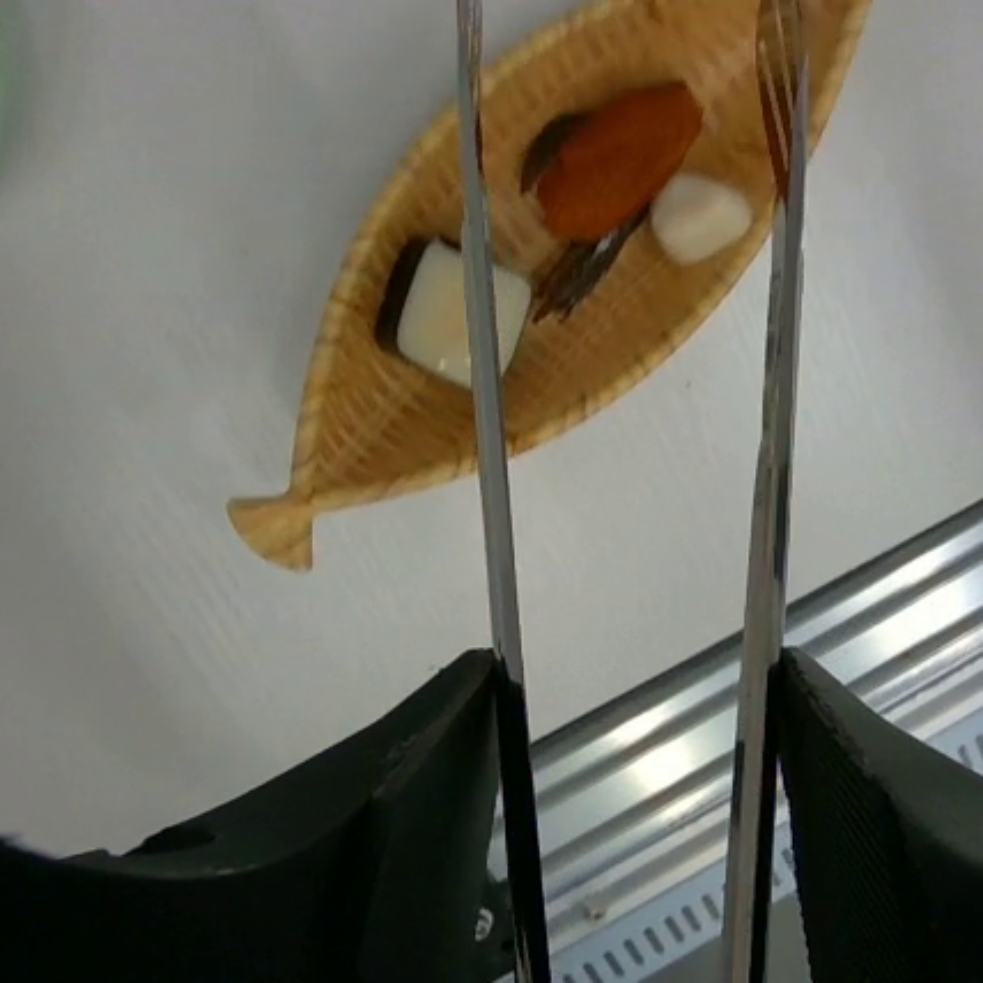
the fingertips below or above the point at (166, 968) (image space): above
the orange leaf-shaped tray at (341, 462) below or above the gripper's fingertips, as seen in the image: above
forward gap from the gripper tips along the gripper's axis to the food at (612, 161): 20.9 centimetres
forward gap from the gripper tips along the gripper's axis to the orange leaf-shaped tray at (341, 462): 13.2 centimetres
